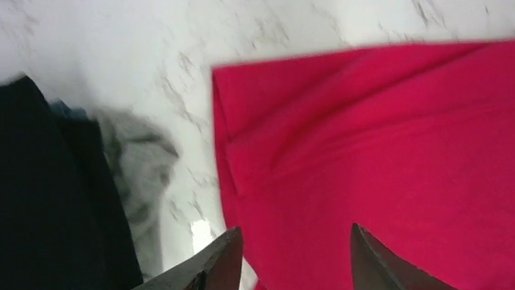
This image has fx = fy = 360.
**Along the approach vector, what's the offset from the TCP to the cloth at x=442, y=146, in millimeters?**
about 211 mm

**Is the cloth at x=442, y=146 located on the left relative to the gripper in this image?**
no

